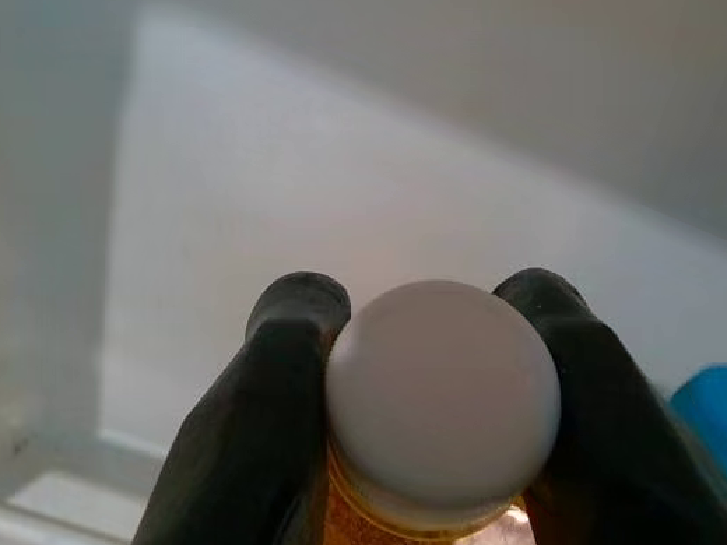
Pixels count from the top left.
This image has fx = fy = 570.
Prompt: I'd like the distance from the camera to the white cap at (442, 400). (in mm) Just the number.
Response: 66

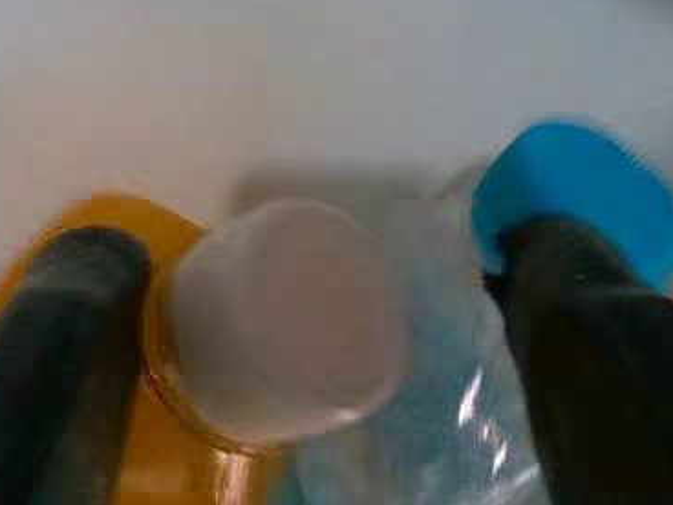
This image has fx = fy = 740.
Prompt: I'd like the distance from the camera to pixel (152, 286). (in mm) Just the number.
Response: 91

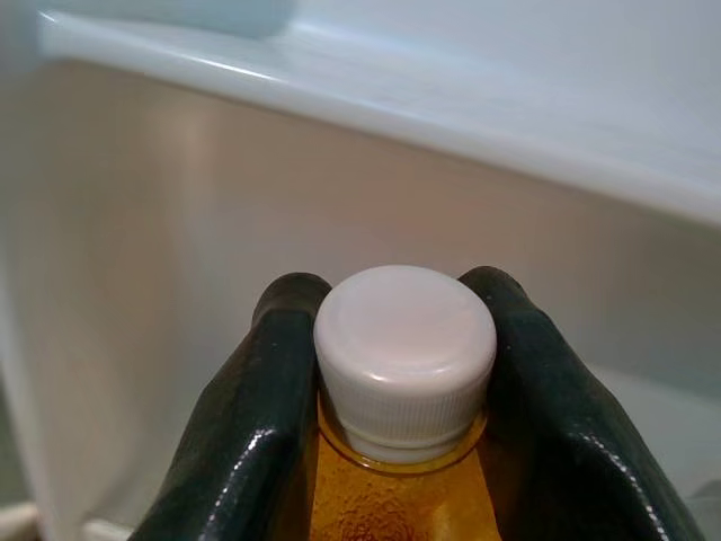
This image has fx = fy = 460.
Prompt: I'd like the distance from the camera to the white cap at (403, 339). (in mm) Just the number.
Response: 66

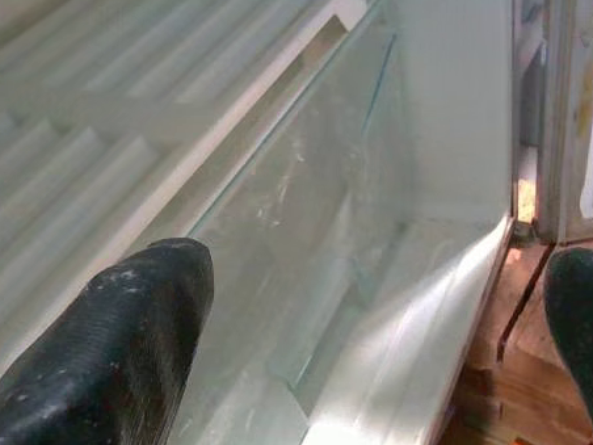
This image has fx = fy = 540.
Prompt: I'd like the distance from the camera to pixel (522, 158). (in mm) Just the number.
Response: 430

